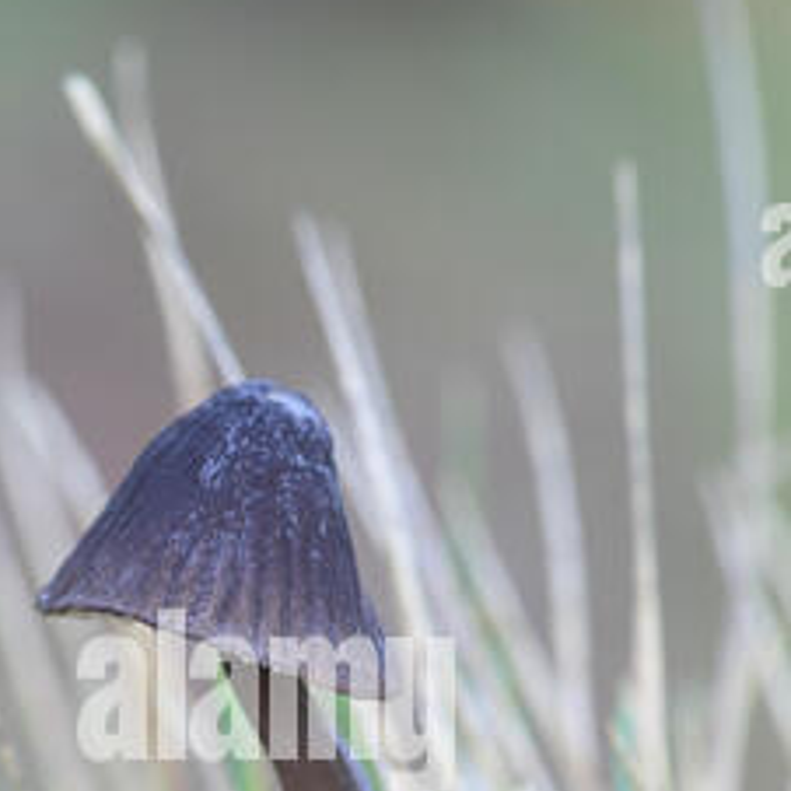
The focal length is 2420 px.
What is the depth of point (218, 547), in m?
0.164
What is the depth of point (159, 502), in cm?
16.6
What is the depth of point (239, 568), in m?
0.163
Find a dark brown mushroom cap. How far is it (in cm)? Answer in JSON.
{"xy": [236, 540], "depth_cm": 16.4}
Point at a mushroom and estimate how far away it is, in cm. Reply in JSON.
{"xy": [271, 635], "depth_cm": 16.2}
